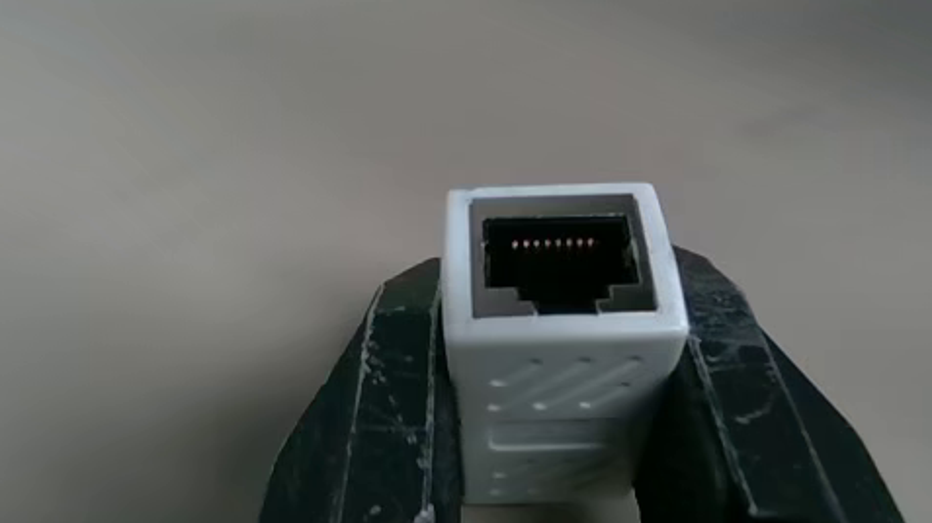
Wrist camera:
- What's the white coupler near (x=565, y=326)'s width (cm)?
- 2 cm
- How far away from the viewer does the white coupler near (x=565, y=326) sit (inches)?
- 3 in
